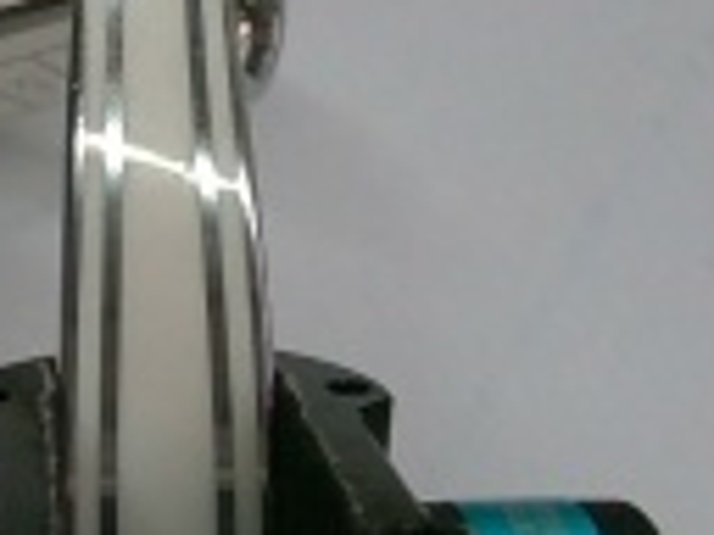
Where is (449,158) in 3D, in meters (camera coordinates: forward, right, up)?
(0.213, 0.013, 0.017)

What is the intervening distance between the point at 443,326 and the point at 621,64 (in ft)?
0.20

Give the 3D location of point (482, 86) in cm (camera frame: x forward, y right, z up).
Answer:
(22.2, 1.9, 3.0)

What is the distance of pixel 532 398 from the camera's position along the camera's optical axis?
0.19 m

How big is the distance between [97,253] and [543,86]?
140 mm

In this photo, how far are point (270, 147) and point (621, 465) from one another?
2.91 inches

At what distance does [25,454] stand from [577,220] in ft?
0.46

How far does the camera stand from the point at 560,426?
190 mm

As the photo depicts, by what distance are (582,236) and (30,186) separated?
3.47 inches

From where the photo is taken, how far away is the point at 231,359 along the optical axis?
9.5cm

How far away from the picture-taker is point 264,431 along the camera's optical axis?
93 mm

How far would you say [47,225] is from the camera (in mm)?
192

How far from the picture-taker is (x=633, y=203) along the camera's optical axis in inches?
8.44

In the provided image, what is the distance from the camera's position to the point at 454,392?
0.623ft

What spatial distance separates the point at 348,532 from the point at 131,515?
1.8 centimetres

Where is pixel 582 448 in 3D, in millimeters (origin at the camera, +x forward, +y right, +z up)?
(189, 31, -27)

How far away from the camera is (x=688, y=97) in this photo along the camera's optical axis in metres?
0.23

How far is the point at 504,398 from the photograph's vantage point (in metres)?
0.19
